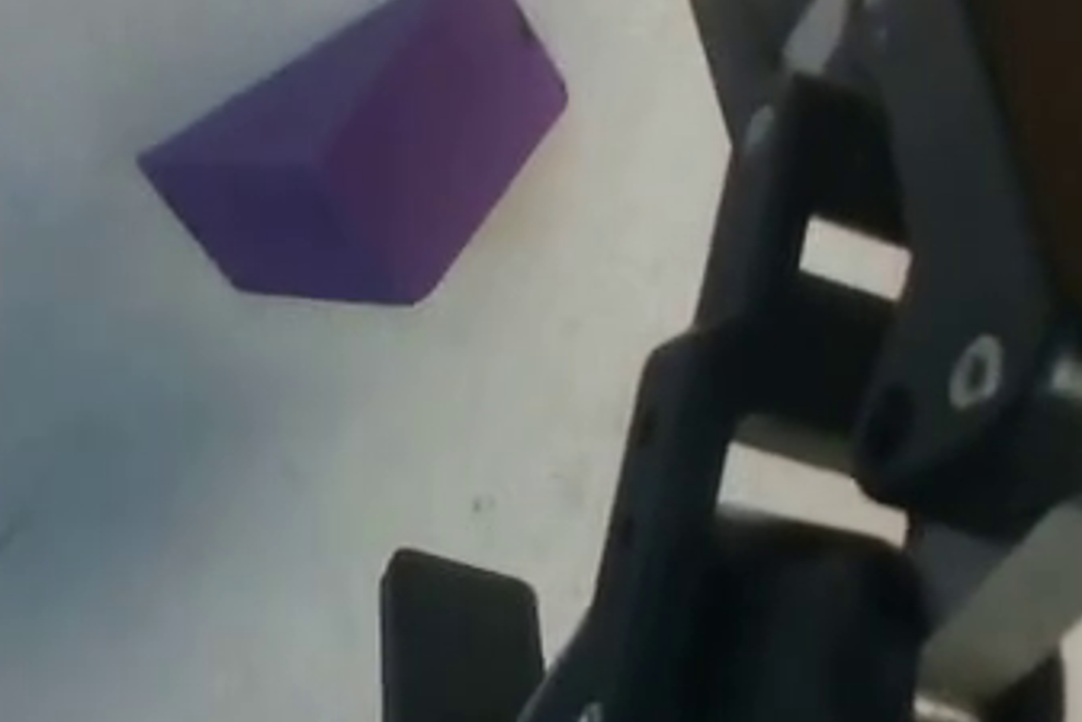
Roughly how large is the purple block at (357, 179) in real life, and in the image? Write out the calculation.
Real size ≈ 5.7 cm
Opposite edges: (219, 266), (548, 60)
Size in the image = √((548 - 219)² + (266 - 60)²) = 388 px
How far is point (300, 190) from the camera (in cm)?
26.3
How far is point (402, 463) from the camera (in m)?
0.331
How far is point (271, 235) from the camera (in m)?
0.281
